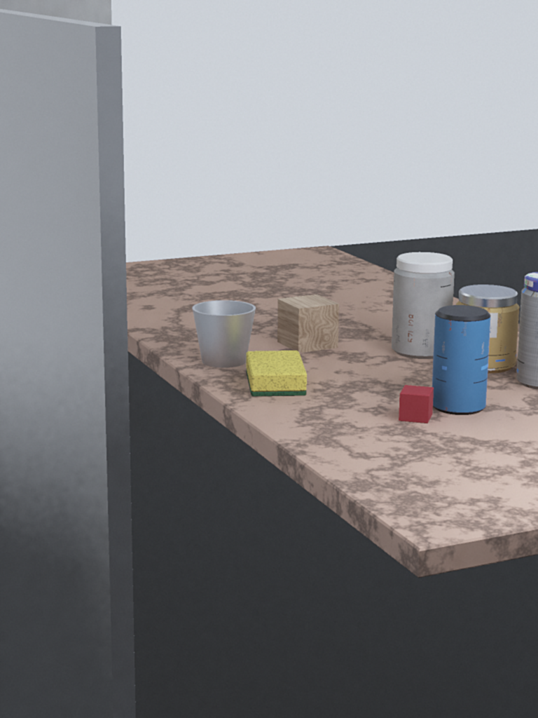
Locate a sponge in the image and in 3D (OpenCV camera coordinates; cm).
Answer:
(276, 374), at (0.9, 1.9, 172.5)

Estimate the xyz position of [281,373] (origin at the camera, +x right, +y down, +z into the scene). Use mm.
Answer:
(15, 18, 1726)

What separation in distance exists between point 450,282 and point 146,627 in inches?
51.84

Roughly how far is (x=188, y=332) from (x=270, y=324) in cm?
12.9

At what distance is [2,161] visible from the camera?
133.6cm

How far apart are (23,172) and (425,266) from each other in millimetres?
738

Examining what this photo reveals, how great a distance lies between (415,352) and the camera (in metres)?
1.893

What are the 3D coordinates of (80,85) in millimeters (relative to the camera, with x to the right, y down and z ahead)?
(-147, -212, 1076)

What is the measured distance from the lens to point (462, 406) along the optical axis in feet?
5.442

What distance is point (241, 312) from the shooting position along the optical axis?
1.891m

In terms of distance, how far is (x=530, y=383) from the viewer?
1.765 metres

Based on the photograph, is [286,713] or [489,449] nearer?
[489,449]

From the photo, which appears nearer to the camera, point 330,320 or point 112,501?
point 112,501

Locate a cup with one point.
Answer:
(223, 332)

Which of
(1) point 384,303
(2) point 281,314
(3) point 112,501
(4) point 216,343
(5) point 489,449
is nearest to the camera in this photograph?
(3) point 112,501

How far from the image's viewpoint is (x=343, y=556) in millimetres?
3255

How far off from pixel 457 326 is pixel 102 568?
2.065 ft

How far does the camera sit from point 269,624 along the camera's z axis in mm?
2919

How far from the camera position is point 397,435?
1.595 metres
